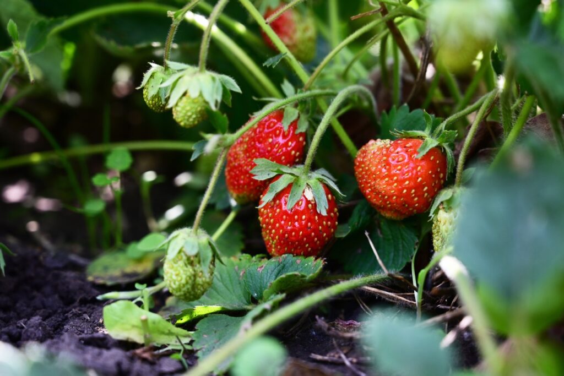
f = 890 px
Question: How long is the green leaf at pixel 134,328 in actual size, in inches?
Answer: 1.1 inches

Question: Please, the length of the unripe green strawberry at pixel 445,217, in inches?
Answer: 0.9 inches

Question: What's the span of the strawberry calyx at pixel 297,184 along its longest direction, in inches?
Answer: 1.3 inches

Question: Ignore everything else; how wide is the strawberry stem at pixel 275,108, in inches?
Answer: 0.1 inches

